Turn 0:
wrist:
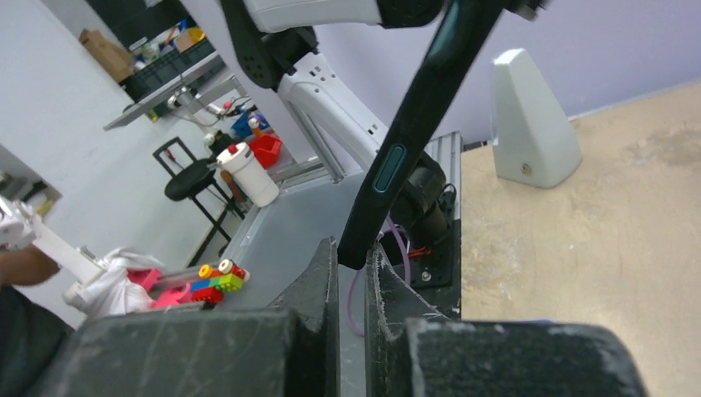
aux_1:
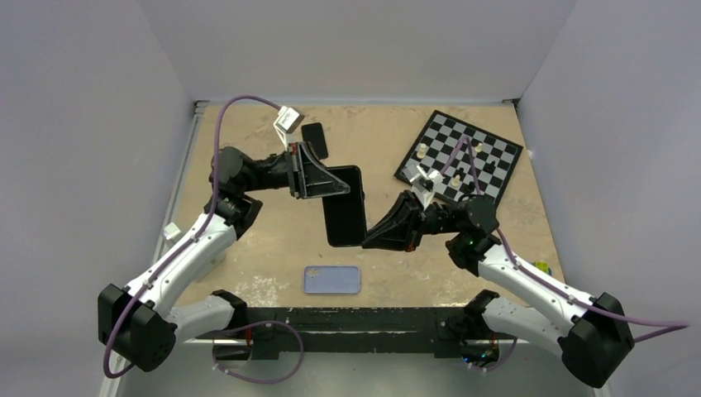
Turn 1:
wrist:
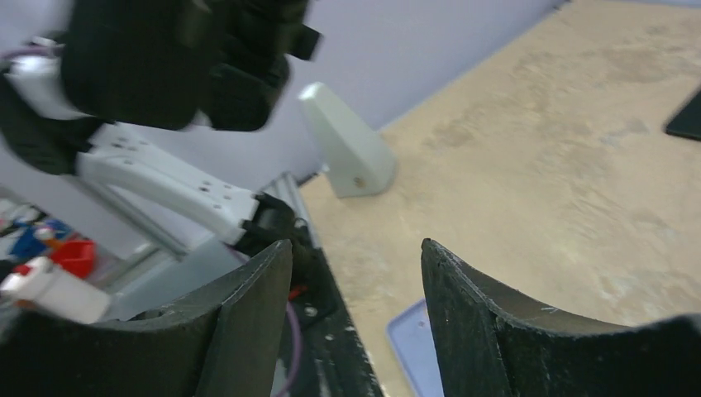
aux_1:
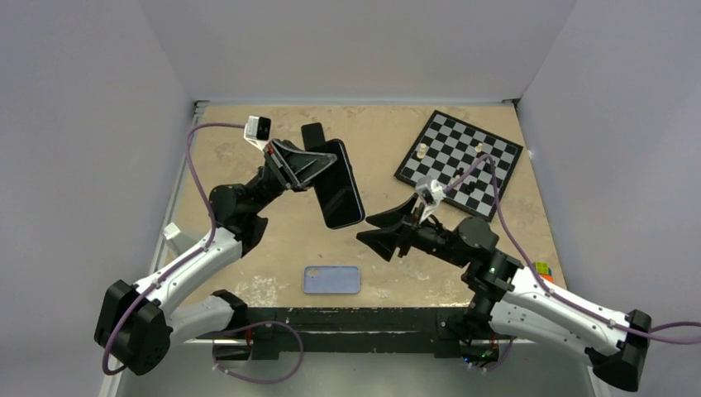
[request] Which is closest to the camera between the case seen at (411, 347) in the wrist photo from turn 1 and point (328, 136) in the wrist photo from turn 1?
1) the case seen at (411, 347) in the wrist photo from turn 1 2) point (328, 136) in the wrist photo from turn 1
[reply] 1) the case seen at (411, 347) in the wrist photo from turn 1
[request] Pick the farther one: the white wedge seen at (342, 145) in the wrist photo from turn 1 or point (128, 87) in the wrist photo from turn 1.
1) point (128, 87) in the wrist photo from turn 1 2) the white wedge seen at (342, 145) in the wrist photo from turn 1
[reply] 2) the white wedge seen at (342, 145) in the wrist photo from turn 1
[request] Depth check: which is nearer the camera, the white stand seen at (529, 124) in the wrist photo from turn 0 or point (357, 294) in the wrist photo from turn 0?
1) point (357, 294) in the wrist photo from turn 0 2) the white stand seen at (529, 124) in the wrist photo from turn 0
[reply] 1) point (357, 294) in the wrist photo from turn 0
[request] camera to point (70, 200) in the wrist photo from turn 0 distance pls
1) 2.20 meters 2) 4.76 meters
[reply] 1) 2.20 meters
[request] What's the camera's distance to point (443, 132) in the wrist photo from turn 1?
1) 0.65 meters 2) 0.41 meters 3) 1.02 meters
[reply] 1) 0.65 meters
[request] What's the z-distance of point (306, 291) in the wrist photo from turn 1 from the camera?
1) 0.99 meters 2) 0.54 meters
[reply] 2) 0.54 meters
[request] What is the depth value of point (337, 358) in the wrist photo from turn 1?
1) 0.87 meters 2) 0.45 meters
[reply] 2) 0.45 meters
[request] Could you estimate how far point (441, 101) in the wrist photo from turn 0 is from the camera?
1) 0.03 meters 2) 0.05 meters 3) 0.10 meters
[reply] 3) 0.10 meters
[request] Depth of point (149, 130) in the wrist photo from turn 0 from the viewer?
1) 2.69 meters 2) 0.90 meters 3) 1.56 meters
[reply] 1) 2.69 meters
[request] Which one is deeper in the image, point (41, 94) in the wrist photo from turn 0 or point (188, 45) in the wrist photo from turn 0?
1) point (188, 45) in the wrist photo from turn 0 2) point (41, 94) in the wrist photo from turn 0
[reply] 1) point (188, 45) in the wrist photo from turn 0
